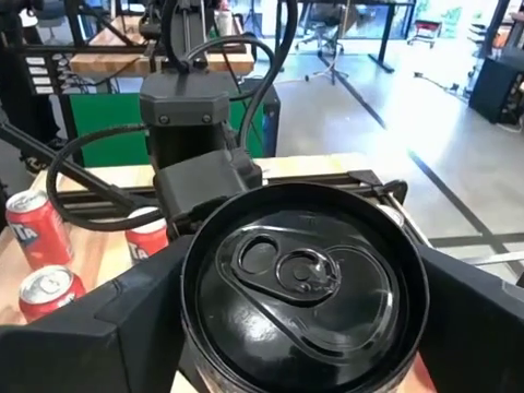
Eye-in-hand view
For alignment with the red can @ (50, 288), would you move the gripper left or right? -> From what I can see, left.
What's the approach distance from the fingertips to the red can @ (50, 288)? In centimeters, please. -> Approximately 23.6cm.
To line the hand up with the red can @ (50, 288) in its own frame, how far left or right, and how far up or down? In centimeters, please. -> Move the gripper 25.7cm to the left and 18.1cm down.
